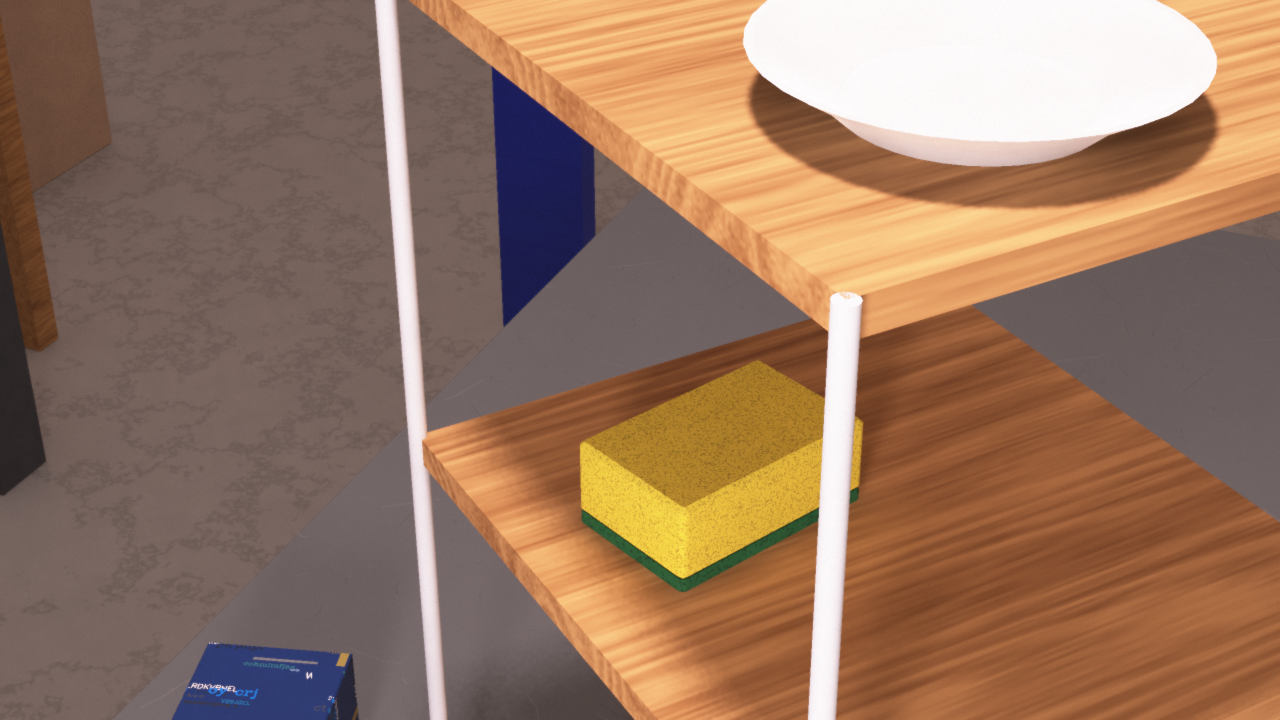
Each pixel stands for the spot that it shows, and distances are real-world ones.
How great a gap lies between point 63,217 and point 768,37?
3182 millimetres

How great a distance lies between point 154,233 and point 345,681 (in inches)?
106.13

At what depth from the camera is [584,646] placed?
0.761 meters

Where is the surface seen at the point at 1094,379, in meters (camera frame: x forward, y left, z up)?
(1.358, -0.310, -0.013)

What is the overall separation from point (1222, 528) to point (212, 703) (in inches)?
19.06

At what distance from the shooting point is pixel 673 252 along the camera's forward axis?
59.67 inches

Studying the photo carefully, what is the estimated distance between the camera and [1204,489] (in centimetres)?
83.7

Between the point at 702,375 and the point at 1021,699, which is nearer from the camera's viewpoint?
the point at 1021,699

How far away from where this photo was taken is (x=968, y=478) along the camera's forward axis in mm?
844

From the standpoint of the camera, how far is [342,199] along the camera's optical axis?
3.675m

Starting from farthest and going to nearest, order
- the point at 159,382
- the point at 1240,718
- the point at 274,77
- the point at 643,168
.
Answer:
the point at 274,77, the point at 159,382, the point at 1240,718, the point at 643,168

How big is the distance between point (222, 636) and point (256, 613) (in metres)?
0.026

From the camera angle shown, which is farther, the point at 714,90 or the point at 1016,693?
the point at 1016,693

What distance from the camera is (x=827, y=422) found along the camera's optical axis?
54.3 centimetres

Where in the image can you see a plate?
(983, 71)

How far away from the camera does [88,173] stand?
3.772 meters

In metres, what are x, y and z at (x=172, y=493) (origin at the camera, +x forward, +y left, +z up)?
(2.873, 0.675, -0.193)

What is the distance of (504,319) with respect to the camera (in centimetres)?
273.1
